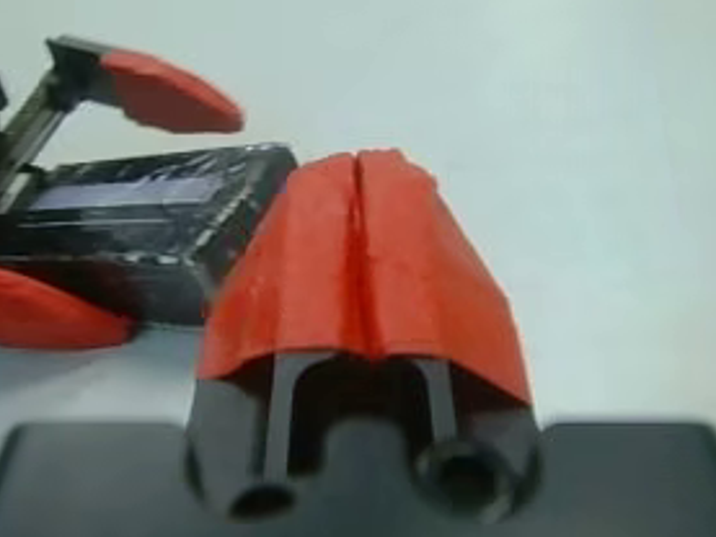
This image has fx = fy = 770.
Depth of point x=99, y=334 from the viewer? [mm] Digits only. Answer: 224
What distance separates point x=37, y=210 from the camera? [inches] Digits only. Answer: 9.7
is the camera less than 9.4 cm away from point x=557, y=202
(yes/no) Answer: No
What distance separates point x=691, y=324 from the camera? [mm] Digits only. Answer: 163
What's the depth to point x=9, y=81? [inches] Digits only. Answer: 18.9
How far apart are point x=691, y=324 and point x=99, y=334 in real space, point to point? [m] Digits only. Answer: 0.158
